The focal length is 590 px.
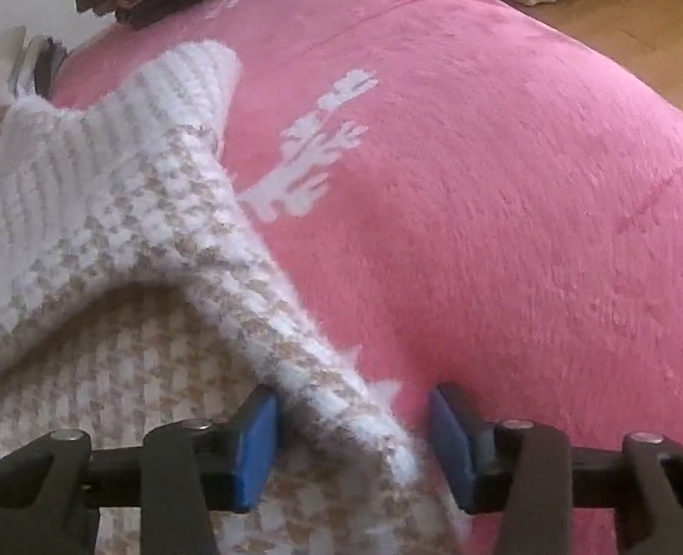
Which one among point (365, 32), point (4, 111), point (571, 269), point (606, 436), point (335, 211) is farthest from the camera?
point (4, 111)

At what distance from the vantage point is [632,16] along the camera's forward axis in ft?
3.759

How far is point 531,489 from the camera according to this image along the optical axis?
7.4cm

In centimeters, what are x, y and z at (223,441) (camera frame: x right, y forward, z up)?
(-2.0, 9.4, -2.7)

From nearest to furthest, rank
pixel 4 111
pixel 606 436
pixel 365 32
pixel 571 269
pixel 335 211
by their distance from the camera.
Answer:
pixel 606 436 < pixel 571 269 < pixel 335 211 < pixel 365 32 < pixel 4 111

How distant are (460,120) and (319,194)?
2.59 inches

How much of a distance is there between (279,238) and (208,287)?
0.138 feet

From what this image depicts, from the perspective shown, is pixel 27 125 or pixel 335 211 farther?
pixel 27 125

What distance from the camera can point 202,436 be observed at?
0.305 feet

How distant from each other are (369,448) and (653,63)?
117.0 cm

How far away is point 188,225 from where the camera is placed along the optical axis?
0.209m

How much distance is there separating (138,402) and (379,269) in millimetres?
93

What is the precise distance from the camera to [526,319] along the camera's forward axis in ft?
0.533

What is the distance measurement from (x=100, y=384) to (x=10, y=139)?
0.295 m

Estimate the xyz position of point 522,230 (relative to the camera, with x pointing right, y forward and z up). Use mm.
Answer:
(58, 184, 15)

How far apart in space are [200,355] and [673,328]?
0.146 metres

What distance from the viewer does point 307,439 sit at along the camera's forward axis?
0.149m

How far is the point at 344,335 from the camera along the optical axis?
0.601 ft

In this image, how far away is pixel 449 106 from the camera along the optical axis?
244 mm

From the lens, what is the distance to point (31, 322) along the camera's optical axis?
0.219 m

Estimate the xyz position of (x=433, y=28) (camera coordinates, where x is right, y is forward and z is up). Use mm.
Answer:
(49, 301, 136)

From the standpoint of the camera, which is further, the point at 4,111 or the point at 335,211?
the point at 4,111

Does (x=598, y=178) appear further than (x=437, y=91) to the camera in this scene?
No
